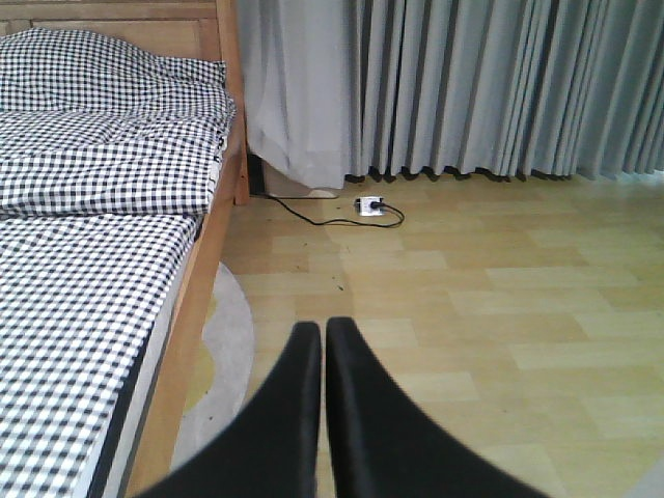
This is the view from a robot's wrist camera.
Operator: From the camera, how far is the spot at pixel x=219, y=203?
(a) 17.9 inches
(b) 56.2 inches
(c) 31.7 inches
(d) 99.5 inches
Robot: (b) 56.2 inches
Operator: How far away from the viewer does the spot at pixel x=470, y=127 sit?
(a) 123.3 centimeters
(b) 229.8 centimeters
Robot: (b) 229.8 centimeters
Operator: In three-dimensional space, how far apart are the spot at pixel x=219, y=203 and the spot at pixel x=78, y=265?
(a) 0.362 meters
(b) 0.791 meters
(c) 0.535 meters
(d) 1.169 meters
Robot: (c) 0.535 meters
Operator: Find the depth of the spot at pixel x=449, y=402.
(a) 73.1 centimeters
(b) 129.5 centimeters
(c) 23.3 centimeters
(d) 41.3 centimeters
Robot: (b) 129.5 centimeters
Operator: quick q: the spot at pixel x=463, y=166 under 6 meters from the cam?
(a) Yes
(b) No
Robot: (a) Yes
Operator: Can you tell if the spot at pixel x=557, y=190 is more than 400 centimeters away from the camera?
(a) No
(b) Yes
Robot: (a) No
